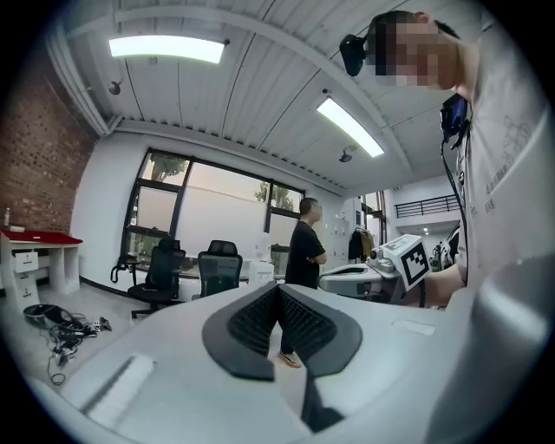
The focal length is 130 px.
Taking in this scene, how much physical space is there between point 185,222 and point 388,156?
4.009 meters

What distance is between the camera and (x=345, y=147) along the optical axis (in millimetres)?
2029

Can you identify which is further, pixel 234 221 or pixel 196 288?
pixel 234 221

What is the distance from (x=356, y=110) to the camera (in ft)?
4.130

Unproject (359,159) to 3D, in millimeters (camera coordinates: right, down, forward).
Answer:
(1669, -1202, 2245)

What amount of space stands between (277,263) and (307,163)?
2.345m

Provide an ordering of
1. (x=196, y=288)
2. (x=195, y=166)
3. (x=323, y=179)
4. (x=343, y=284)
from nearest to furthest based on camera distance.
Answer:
(x=343, y=284) → (x=196, y=288) → (x=195, y=166) → (x=323, y=179)

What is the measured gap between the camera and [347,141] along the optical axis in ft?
6.152

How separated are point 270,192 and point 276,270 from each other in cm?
181.4

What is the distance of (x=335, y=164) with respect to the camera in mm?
2582

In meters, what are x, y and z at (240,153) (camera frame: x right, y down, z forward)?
(-0.682, -1.237, 2.264)

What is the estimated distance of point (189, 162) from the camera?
2.158 m

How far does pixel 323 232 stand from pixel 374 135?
1.953 metres

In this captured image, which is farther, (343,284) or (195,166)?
(195,166)

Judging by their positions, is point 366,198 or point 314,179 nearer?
point 314,179

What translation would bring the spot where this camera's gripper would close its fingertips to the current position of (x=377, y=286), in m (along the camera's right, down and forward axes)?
(0.150, 0.054, 0.051)

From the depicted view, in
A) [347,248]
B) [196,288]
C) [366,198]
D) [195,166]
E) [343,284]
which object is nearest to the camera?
[343,284]

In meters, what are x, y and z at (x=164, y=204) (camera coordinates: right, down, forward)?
(-2.044, -0.259, 1.932)

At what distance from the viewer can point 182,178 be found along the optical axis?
210.7 centimetres

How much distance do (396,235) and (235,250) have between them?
8331mm

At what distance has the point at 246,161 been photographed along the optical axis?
2452mm

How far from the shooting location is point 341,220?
2854 millimetres

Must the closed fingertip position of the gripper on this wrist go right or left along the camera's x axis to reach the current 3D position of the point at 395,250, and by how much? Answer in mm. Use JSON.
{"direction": "right", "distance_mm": 202}

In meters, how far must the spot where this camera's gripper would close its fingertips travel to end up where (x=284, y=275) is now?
3.063

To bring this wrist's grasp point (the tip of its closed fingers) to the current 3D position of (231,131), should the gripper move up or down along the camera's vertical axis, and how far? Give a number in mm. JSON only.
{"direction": "up", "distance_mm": 1561}

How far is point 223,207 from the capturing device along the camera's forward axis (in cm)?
244.6

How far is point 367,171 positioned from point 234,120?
114.82 inches
